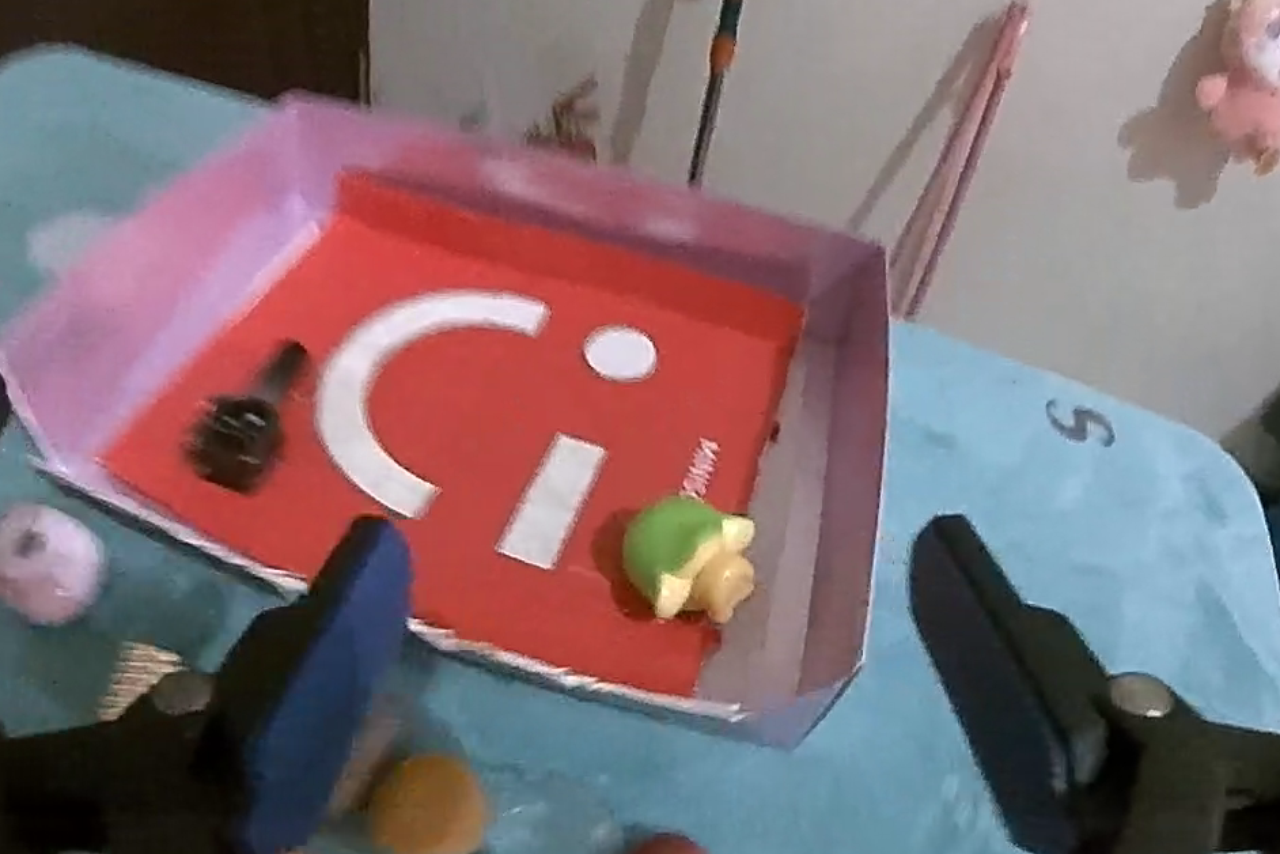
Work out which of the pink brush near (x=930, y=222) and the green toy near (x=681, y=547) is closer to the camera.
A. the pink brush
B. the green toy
B
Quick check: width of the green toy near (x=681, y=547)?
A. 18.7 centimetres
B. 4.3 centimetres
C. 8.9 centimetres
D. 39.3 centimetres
B
